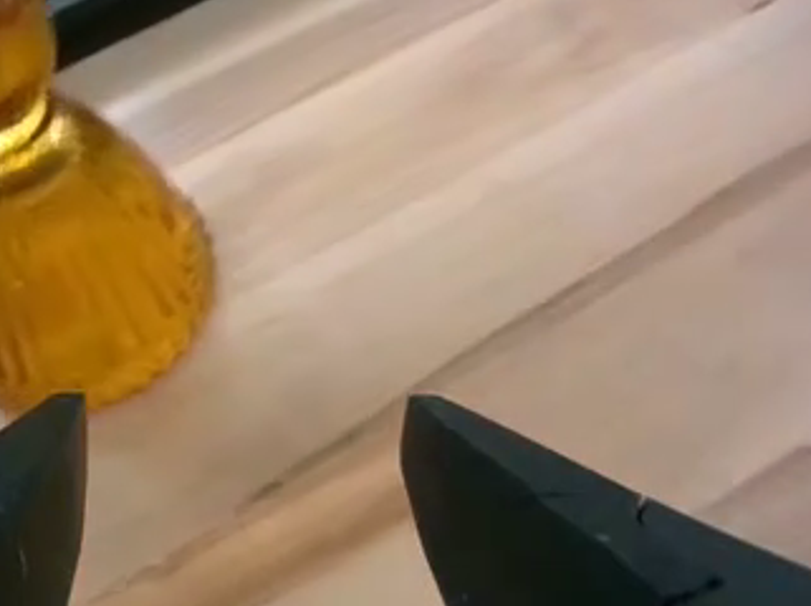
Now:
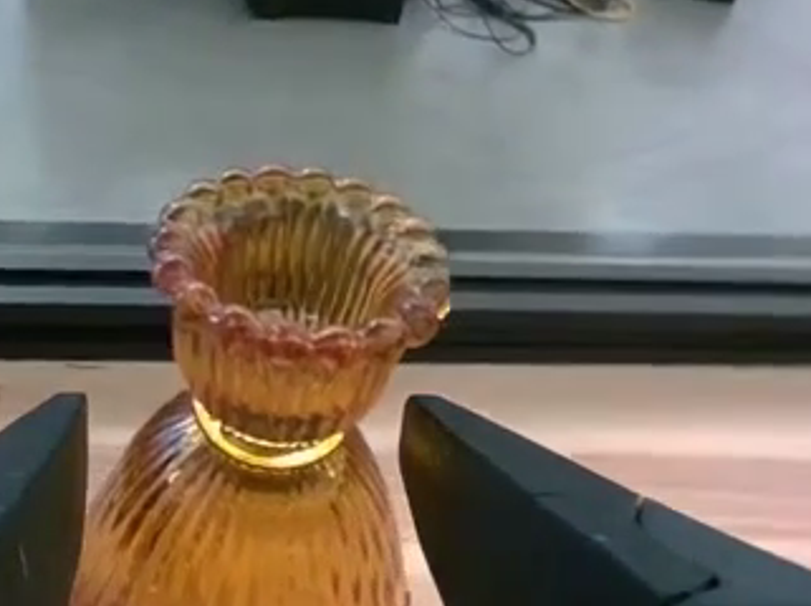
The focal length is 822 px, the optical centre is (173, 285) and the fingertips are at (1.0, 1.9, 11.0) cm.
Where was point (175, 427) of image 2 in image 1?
out of view
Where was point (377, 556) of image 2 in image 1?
[142, 191]
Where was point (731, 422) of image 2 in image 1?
out of view
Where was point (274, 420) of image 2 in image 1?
out of view
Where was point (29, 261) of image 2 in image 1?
out of view
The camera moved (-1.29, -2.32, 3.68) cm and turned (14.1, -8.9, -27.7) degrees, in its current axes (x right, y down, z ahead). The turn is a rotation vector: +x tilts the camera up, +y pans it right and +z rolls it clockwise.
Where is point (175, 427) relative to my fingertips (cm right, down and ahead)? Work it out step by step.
Match in image 1: out of view, so can't triangulate
Depth by eye ≈ 13.1 cm
Right of the camera = (x - centre x) · depth / focal length = (175 - 173) · 13.1 / 822 = 0.0 cm
Down from the camera = (y - centre y) · depth / focal length = (427 - 285) · 13.1 / 822 = 2.3 cm
Offset = (right, down, depth) - fingertips = (0.0, 2.3, 13.1) - (1.0, 1.9, 11.0) = (-1.0, 0.4, 2.1) cm
Between the fingers? no
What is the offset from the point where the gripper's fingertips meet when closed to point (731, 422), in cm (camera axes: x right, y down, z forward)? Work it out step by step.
Match in image 1: out of view, so can't triangulate
Depth by eye ≈ 20.3 cm
Right of the camera ≈ 14.0 cm
Down from the camera ≈ 3.4 cm
Offset = (right, down, depth) - fingertips = (14.0, 3.4, 20.3) - (1.0, 1.9, 11.0) = (13.0, 1.5, 9.3) cm
Between the fingers? no
